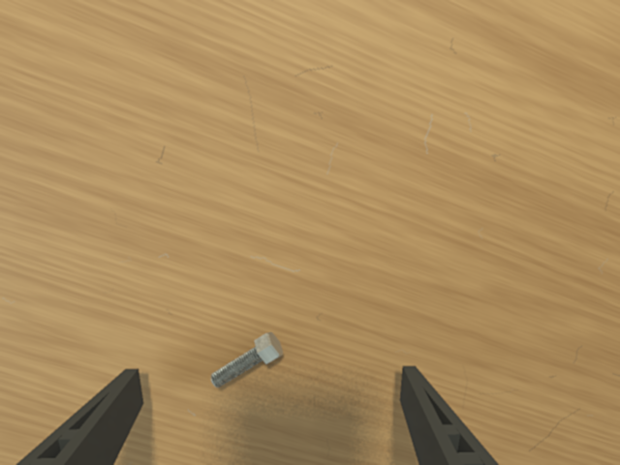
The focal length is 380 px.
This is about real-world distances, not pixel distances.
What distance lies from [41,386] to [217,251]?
0.240 feet

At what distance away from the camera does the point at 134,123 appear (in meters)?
0.10

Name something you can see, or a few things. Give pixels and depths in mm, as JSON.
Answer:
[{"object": "bolt", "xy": [249, 358], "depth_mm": 115}]

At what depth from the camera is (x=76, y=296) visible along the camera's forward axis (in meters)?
0.11

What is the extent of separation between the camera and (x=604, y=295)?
0.12 m

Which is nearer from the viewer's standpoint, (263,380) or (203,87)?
(203,87)

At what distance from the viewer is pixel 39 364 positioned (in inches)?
4.70

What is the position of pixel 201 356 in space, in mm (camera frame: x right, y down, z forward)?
(-35, 39, 121)

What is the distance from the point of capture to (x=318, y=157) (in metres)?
0.11

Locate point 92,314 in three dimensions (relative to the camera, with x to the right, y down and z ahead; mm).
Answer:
(-66, 25, 115)

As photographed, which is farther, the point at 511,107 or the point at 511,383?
the point at 511,383

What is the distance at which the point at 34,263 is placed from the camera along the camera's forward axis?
11.0cm

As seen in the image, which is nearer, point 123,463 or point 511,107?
point 511,107

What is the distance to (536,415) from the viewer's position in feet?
0.43

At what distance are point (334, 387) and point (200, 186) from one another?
0.253 feet

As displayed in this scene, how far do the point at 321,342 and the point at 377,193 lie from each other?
0.05 meters

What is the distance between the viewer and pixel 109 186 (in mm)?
105
